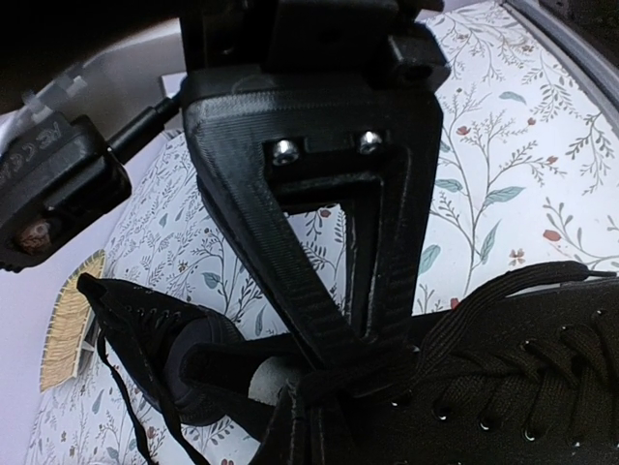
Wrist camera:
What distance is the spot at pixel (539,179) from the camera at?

Maybe 6.9in.

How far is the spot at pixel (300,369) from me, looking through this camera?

I'd say 6.4in.

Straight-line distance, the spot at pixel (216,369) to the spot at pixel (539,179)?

That's roughly 8.7in.

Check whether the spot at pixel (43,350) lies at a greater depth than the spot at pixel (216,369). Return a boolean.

True

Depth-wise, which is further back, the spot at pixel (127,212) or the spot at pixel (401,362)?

the spot at pixel (127,212)

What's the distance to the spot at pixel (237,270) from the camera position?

That's 11.0in.

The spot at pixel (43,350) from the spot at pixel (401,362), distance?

The distance is about 22.3in.

